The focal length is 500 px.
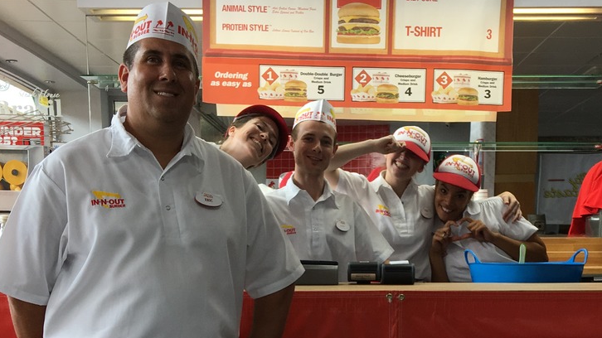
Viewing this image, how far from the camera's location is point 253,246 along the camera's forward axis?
4.32 feet

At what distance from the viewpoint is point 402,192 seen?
243 cm

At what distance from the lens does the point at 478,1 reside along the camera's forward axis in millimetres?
2857

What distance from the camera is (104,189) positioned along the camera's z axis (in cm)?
110

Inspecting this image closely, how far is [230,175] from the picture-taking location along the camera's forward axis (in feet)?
4.24

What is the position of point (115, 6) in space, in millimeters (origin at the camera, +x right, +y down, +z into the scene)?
(-1017, -894, 2774)

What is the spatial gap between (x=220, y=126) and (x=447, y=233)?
1.48m

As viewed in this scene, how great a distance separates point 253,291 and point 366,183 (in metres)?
1.26

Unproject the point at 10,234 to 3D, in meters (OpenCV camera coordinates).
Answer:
(-0.61, 0.14, 1.06)

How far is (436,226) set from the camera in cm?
236

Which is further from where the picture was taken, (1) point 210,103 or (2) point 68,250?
(1) point 210,103

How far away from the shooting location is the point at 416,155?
7.71 feet

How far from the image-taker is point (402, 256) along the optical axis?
7.63 feet

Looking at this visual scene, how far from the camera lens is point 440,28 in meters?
2.85

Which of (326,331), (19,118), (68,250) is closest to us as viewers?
(68,250)

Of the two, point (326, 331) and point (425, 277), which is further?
point (425, 277)

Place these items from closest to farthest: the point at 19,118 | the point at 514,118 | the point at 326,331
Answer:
1. the point at 326,331
2. the point at 19,118
3. the point at 514,118

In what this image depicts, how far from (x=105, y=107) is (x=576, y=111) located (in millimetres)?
9963

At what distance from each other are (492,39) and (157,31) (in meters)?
2.24

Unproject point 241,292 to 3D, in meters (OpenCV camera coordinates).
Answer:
(-0.15, 0.31, 1.27)

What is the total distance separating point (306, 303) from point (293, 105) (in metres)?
1.52

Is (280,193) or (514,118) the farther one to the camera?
(514,118)

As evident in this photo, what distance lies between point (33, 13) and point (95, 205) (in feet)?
17.5
